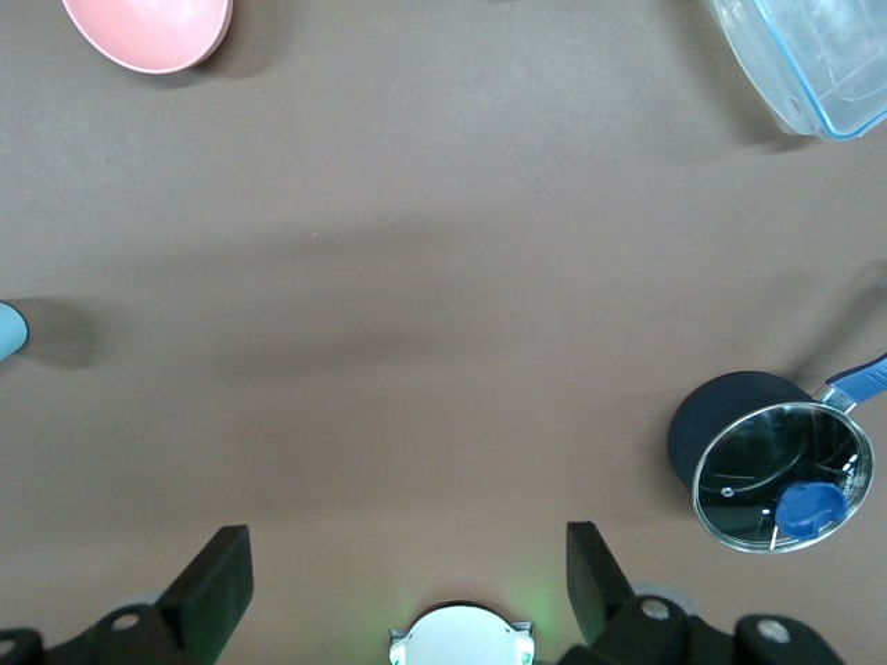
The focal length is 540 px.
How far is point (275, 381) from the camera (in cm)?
58.0
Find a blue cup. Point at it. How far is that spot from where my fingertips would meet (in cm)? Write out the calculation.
Where the fingertips would meet: pixel (411, 529), depth ≈ 16.4 cm
Blue cup: pixel (14, 329), depth ≈ 54.8 cm
Forward = object depth - fingertip depth = 54.8 - 16.4 = 38.4 cm
Right of the fingertips ≈ -43.6 cm
Down from the fingertips ≈ -6.6 cm
Total distance = sqrt(forward^2 + right^2 + down^2) = sqrt(38.4^2 + (-43.6)^2 + (-6.6)^2) = 58.5 cm
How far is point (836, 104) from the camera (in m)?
0.447
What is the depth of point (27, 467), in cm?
62.3
